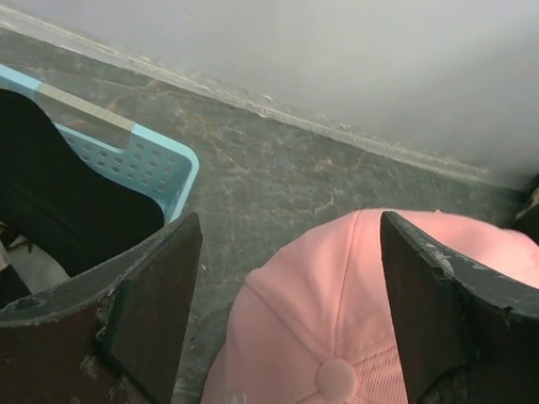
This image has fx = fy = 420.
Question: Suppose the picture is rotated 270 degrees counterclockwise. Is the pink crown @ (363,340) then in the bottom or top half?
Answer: bottom

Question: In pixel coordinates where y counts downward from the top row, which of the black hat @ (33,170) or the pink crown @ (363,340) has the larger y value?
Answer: the pink crown

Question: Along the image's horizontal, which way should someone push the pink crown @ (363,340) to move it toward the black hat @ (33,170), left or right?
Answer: left

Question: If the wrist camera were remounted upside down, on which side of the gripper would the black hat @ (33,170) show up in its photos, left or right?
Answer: right

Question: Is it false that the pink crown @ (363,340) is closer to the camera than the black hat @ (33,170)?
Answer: no

